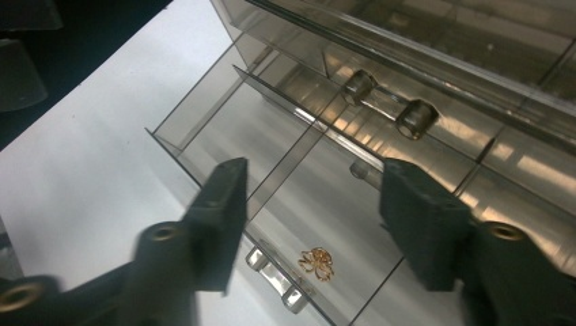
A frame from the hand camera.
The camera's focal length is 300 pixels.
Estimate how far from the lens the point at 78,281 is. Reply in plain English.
Somewhere near 21.0 cm.
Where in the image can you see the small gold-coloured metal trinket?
315,262
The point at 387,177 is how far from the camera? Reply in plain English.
Maybe 9.2 cm.
